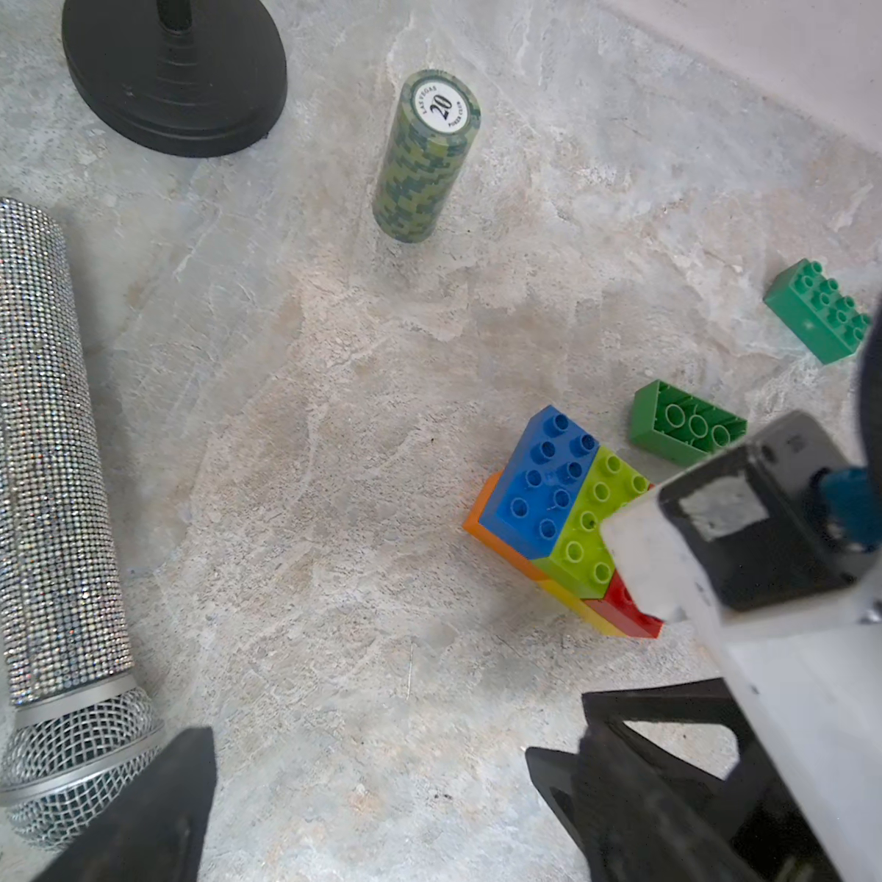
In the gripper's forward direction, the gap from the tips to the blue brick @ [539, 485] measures 13 cm.
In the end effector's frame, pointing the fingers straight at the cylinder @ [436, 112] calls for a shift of 2 cm right and 12 cm up.
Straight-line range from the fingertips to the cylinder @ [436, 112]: 24 cm.
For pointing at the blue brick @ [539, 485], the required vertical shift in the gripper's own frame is down.
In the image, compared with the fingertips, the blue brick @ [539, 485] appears higher.
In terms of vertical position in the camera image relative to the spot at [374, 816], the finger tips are further up.
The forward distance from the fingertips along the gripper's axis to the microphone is 4 cm.
